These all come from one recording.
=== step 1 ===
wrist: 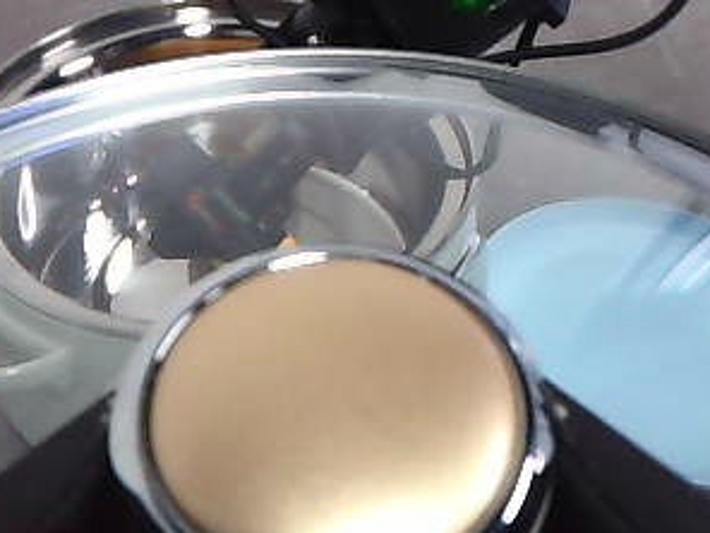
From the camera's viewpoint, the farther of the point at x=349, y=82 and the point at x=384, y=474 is the point at x=349, y=82.
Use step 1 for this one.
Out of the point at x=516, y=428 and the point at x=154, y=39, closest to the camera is the point at x=516, y=428.
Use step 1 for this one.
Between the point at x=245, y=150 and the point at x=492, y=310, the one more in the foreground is the point at x=492, y=310.
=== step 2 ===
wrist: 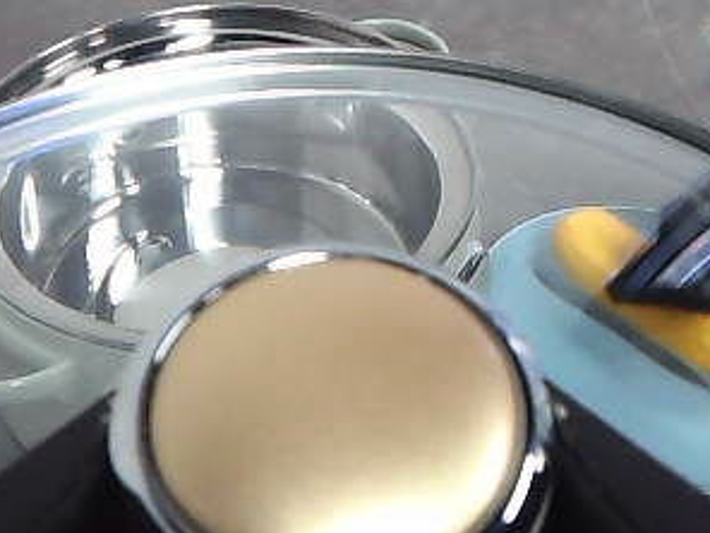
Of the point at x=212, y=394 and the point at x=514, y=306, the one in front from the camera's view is the point at x=212, y=394.
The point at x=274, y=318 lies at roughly ten centimetres from the camera.
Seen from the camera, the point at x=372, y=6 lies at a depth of eighty-two centimetres.
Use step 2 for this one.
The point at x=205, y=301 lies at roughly eleven centimetres from the camera.
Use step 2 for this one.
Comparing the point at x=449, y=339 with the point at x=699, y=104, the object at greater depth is the point at x=699, y=104.
